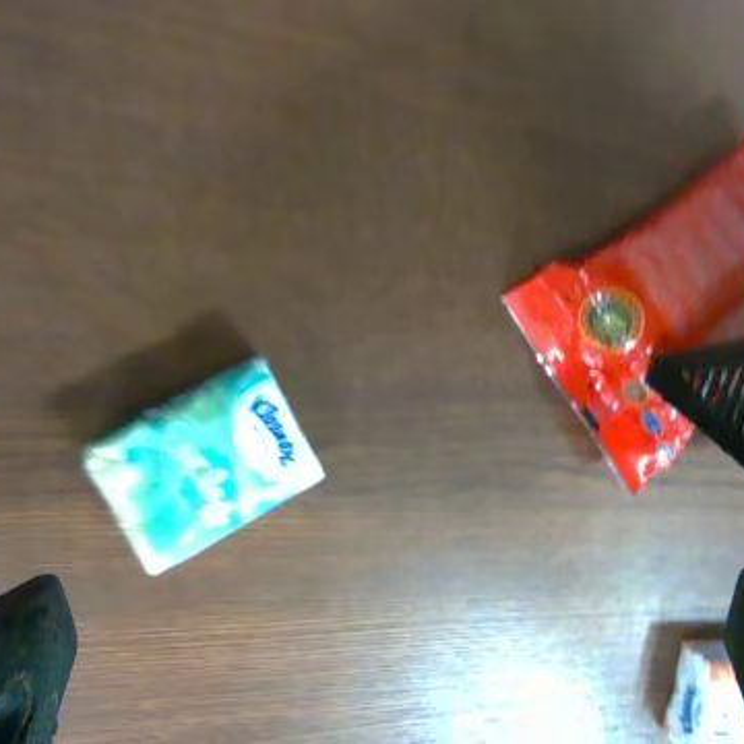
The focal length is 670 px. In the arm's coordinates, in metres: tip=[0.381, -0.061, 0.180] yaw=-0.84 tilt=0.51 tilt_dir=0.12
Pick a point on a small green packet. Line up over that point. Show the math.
Small green packet: at (211, 457)
Spot straight below the gripper: (268, 443)
Gap right in the image ≈ -0.020 m
Gap up in the image ≈ -0.005 m
Image right, in the arm's axes = (cos(yaw), sin(yaw)) = (cos(-0.84), sin(-0.84)) = (0.667, -0.745)
Image up, in the arm's axes = (-sin(yaw), cos(yaw)) = (0.745, 0.667)
Move = gap right * image right + gap up * image up = -0.020 * (0.667, -0.745) + (-0.005) * (0.745, 0.667) = (-0.017, 0.012) m
Goal = tip + move = (0.381, -0.061) + (-0.017, 0.012) = (0.364, -0.049) m
Length of the move = sqrt((-0.017)^2 + 0.012^2) = 0.021 m
Lined up to begin with (within 0.02 m)? 0.021 >= 0.02, so no
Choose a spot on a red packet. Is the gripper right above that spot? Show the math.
Red packet: at (714, 275)
Spot straight below the gripper: (268, 443)
Gap right in the image ≈ 0.198 m
Gap up in the image ≈ 0.070 m
Image right, in the arm's axes = (cos(yaw), sin(yaw)) = (cos(-0.84), sin(-0.84)) = (0.667, -0.745)
Image up, in the arm's axes = (-sin(yaw), cos(yaw)) = (0.745, 0.667)
Move = gap right * image right + gap up * image up = 0.198 * (0.667, -0.745) + 0.070 * (0.745, 0.667) = (0.184, -0.101) m
Goal = tip + move = (0.381, -0.061) + (0.184, -0.101) = (0.565, -0.162) m
Length of the move = sqrt(0.184^2 + (-0.101)^2) = 0.210 m
Lined up (within 0.02 m)? 0.210 >= 0.02, so no
